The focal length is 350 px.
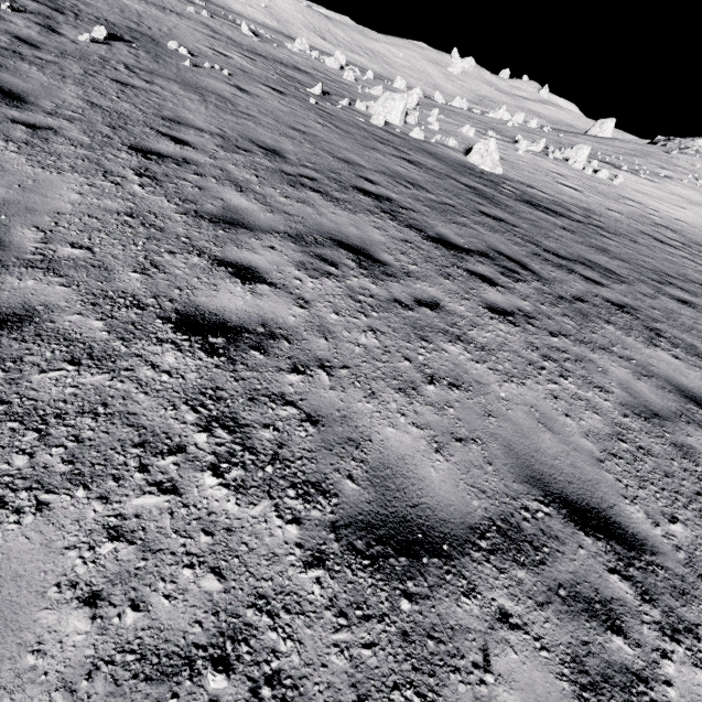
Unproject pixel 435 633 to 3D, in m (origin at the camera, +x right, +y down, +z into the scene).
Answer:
(0.45, 1.48, 1.86)

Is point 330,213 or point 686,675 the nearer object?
point 686,675

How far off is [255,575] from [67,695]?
0.75 metres

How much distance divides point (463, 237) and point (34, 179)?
6861 mm

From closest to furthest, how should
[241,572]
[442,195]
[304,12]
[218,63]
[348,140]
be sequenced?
1. [241,572]
2. [442,195]
3. [348,140]
4. [218,63]
5. [304,12]

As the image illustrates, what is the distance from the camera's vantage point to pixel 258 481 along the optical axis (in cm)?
215

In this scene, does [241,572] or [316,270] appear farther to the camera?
[316,270]

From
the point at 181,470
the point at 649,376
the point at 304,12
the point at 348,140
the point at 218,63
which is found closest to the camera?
the point at 181,470

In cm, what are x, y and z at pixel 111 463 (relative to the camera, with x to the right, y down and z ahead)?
(-133, 62, 196)

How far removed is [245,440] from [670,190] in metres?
41.4

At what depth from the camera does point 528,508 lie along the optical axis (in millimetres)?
2668

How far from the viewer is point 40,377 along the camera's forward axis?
2187 mm

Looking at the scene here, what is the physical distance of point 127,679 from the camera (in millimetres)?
1392

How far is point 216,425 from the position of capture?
2332mm

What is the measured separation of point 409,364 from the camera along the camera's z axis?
3525 mm

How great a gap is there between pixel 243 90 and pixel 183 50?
12.8 feet

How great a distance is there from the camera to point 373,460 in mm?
2533

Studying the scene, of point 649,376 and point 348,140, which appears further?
point 348,140

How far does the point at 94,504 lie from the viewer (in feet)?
5.86

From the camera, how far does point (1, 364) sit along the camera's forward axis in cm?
217

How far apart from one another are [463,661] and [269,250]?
4.07 metres

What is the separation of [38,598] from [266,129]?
9848 millimetres

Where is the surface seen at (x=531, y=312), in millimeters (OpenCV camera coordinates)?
(2870, -615, 5600)
